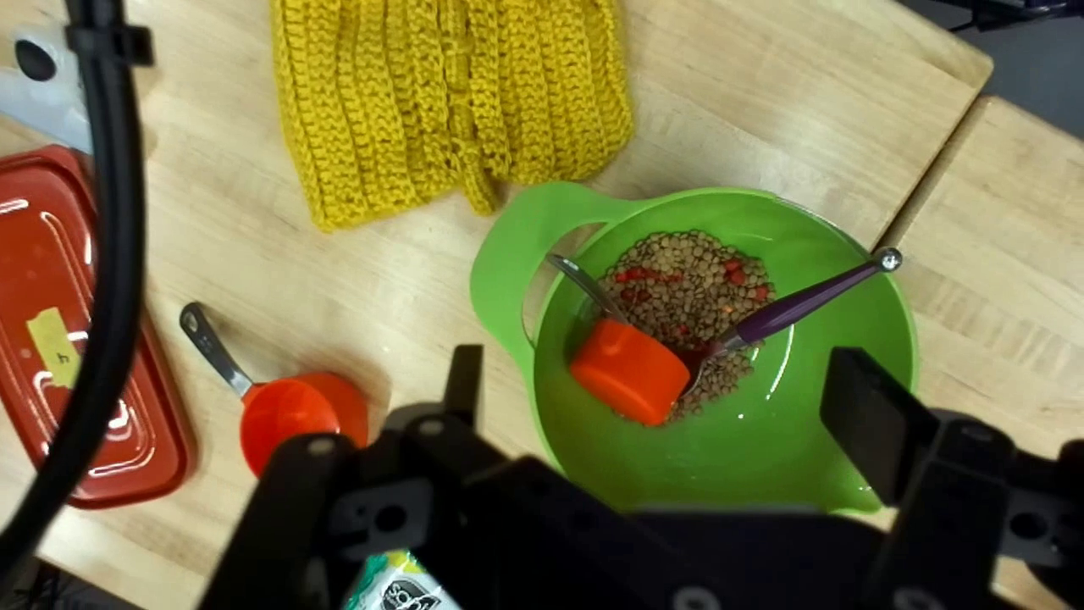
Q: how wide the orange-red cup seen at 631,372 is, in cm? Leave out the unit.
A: 5.9
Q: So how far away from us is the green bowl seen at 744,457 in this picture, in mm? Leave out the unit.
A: 374
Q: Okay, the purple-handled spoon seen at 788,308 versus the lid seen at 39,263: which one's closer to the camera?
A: purple-handled spoon
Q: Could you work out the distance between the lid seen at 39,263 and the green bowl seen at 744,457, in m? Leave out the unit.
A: 0.462
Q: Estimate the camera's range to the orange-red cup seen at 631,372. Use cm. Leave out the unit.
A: 32.4
